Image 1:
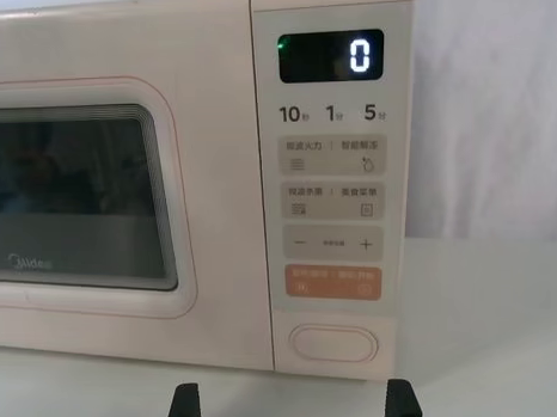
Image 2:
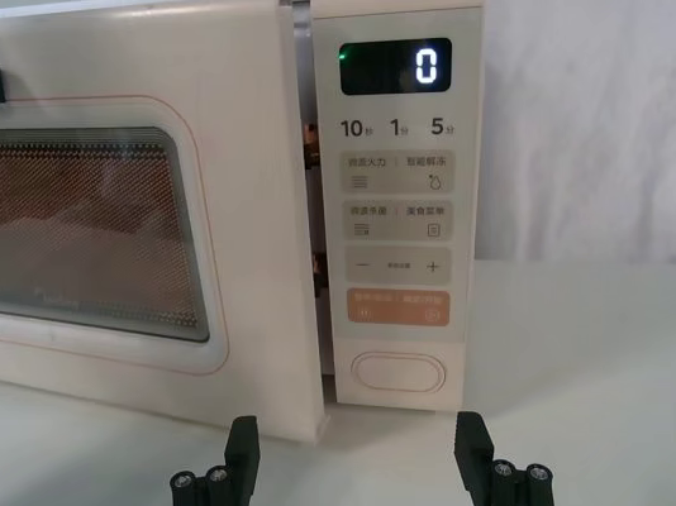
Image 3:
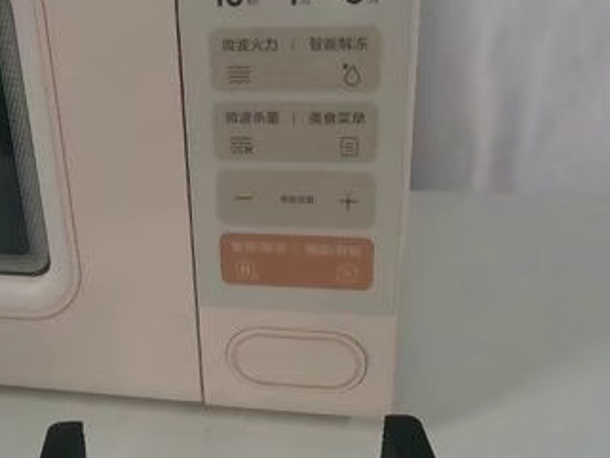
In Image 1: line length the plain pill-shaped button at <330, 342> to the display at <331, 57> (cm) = 17.4
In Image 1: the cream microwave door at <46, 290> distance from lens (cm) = 33.6
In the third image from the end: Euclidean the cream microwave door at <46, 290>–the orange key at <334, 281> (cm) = 21.0
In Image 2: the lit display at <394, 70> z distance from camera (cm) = 23.7
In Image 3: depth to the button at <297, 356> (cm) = 31.3
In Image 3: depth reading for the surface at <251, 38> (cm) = 25.4
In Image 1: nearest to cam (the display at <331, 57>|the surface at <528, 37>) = display at <331, 57>
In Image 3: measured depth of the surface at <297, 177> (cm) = 27.6
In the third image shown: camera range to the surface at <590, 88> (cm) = 60.8
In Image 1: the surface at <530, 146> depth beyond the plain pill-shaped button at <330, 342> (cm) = 26.8
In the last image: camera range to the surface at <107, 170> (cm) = 28.0
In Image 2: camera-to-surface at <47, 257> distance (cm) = 29.6
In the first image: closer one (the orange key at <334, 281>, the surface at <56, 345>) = orange key at <334, 281>
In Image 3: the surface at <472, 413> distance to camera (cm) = 35.3
